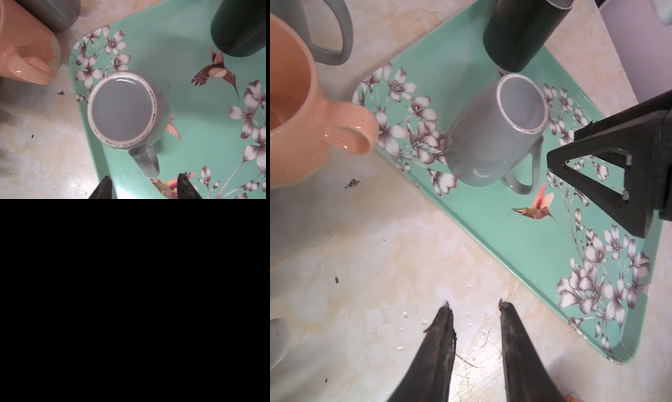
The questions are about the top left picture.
1. Looking at the fingertips, which is closer: the dark cup at (257,24) or the grey mug at (123,110)?
The grey mug
